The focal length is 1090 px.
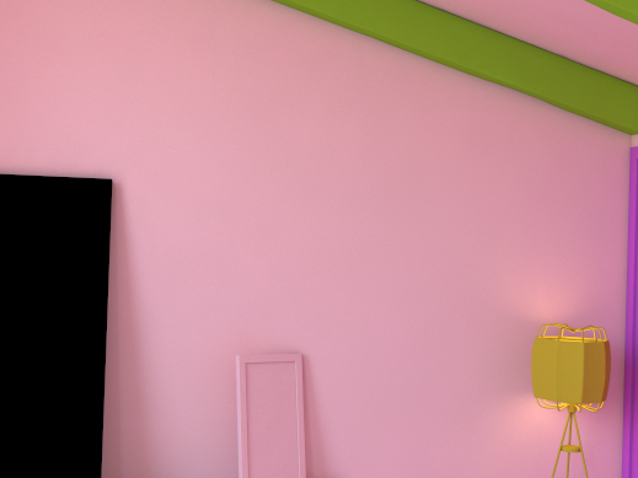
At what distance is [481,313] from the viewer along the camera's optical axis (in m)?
6.49

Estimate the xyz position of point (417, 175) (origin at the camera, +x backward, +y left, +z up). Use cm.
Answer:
(-639, -58, 38)

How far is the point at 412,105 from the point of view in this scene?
20.9ft

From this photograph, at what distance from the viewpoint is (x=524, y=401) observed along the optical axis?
6555 mm

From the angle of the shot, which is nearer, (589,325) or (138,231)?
(138,231)

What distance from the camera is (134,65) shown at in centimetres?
599

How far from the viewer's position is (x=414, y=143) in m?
6.38

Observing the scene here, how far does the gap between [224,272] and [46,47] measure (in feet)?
5.08

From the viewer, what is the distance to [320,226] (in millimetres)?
6246

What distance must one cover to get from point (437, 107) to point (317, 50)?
79 centimetres

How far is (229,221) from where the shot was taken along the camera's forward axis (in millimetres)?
6116

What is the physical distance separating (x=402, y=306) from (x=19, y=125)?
2.37 meters

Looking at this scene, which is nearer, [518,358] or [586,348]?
[586,348]

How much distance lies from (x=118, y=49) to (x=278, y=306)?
1.67 metres

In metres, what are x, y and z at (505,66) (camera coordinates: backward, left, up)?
(-6.38, -1.11, 1.02)

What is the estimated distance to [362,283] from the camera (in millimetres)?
6306

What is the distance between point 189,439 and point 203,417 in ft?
0.46

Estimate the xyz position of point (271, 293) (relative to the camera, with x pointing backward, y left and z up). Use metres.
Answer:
(-6.17, 0.27, -0.30)

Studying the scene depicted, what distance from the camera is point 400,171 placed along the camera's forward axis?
6.36m

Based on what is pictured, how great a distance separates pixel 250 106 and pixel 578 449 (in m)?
2.71
